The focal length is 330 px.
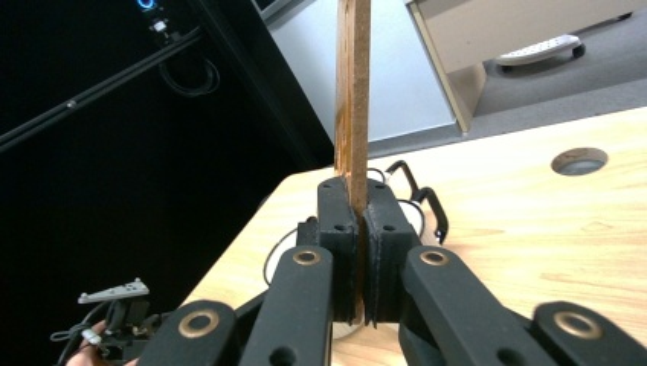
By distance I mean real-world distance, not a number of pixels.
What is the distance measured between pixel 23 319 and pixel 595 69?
2344 millimetres

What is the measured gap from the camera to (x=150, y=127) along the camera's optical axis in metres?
1.370

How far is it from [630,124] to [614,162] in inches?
2.55

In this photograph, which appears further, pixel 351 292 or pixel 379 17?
pixel 379 17

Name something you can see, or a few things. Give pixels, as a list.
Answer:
- mat [351, 92]

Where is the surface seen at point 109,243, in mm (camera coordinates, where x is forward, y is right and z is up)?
(1226, -794, -226)

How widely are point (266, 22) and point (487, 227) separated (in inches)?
64.59

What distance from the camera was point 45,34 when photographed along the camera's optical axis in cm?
113.7

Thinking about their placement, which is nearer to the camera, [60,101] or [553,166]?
[553,166]

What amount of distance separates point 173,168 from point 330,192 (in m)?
1.465

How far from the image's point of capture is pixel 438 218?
34.6 cm

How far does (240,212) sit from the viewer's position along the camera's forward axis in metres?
1.639

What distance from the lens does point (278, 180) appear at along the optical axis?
6.038 feet

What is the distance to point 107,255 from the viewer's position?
4.002ft

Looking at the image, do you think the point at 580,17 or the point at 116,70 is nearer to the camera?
the point at 580,17

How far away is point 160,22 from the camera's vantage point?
1.388m

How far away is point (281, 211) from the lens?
65.1 cm

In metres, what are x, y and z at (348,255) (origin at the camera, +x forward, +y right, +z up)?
(0.080, 0.006, -0.018)
